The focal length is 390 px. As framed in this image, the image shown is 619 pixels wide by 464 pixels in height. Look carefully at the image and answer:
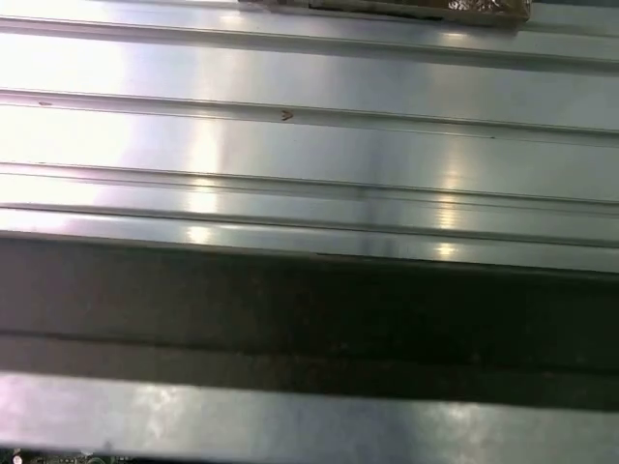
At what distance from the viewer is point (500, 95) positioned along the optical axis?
0.214 meters

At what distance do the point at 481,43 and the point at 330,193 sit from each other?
4.67 inches

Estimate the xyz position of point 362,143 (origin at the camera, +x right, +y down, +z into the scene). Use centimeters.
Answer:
(3.1, -5.2, 21.6)

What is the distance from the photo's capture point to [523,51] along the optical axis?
21.2 cm

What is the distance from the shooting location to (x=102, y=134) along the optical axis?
214mm

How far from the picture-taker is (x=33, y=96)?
211mm

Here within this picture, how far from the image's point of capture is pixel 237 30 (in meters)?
0.212

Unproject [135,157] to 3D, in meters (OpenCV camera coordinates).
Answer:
(-0.096, -0.045, 0.215)

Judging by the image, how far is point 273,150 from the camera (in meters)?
0.216

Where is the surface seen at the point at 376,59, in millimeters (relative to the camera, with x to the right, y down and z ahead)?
(39, -99, 214)

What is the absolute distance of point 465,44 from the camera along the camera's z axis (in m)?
0.213

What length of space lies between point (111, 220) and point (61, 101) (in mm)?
72

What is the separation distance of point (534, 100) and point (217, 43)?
0.593 ft

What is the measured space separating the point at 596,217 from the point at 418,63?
5.27 inches

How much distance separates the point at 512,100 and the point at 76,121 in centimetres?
24.5

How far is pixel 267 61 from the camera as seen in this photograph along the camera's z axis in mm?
213

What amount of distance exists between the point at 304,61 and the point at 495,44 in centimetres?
10.7

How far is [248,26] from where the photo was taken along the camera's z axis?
0.212 meters
